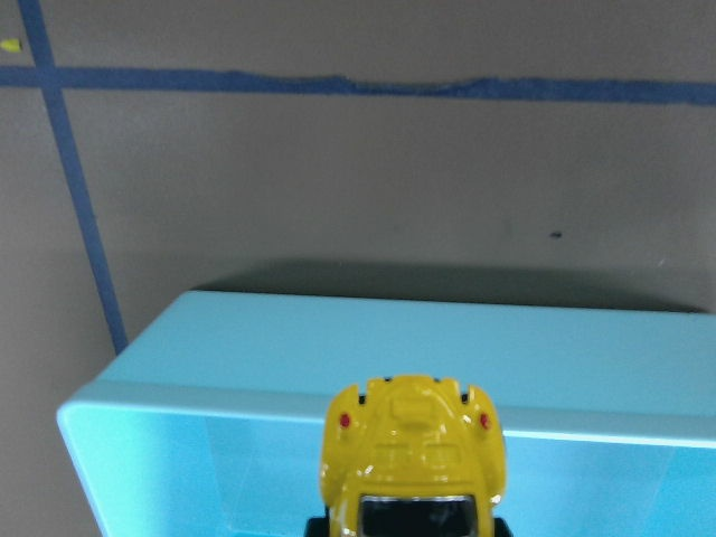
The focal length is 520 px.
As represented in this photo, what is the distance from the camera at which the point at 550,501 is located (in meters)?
0.35

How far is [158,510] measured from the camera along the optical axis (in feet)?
0.95

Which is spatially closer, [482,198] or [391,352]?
[391,352]

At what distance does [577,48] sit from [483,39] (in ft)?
0.13

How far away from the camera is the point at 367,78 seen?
23.4 cm

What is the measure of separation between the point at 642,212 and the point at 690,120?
45 millimetres

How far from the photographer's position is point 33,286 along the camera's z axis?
0.31 metres

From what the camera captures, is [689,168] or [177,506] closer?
[689,168]

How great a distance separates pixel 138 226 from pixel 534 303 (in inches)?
8.64

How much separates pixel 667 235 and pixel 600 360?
0.08m

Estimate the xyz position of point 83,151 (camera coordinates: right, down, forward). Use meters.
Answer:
(-0.141, -0.059, 0.264)

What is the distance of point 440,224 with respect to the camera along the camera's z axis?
0.26 m

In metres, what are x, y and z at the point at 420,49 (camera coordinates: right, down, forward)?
(0.027, -0.095, 0.226)

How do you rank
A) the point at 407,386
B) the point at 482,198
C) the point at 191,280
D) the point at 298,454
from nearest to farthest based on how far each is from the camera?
the point at 407,386
the point at 482,198
the point at 191,280
the point at 298,454

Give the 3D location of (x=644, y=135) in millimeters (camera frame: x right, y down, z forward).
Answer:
(130, -59, 234)

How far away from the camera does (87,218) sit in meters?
0.28

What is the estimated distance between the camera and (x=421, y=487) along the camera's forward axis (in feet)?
0.38

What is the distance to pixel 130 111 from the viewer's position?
0.826 ft

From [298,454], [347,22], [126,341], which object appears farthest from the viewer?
[298,454]

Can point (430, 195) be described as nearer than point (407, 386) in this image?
No

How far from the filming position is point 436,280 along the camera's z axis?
280mm

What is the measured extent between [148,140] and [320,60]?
9.6 cm

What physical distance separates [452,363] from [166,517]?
0.20 meters
